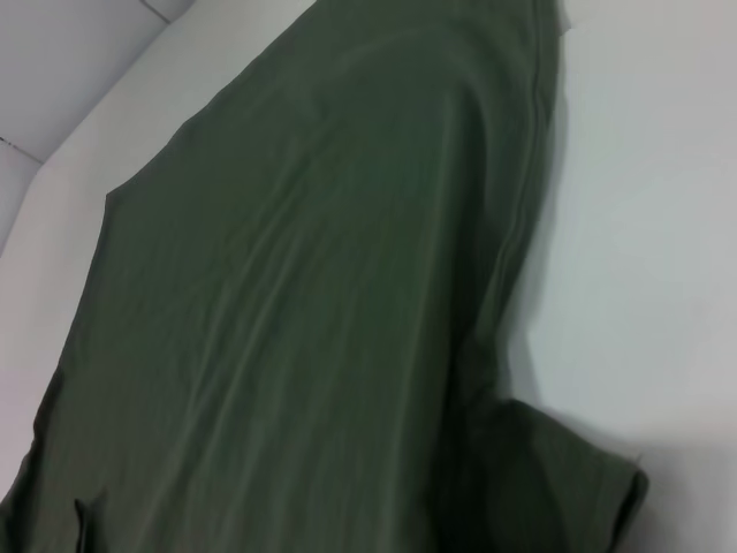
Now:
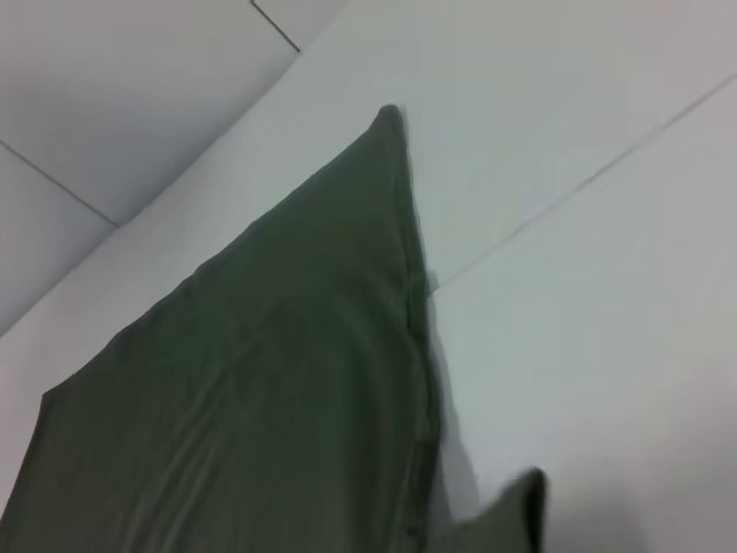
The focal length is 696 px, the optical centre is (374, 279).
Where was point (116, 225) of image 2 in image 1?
[168, 21]
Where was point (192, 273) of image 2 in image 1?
[259, 56]
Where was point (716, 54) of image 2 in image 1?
out of view
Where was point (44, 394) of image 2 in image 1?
[108, 195]
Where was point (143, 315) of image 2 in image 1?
[206, 106]
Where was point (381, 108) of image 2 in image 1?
out of view
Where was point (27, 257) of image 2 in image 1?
[77, 58]
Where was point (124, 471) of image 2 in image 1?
[202, 260]
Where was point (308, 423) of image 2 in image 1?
[414, 191]
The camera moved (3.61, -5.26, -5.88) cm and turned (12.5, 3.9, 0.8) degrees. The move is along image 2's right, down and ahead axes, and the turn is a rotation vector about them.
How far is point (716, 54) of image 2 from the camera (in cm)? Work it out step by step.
In image 1: out of view, so can't triangulate
Depth by eye ≈ 37.1 cm
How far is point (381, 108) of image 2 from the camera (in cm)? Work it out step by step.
In image 1: out of view, so can't triangulate
Depth by eye ≈ 62.3 cm
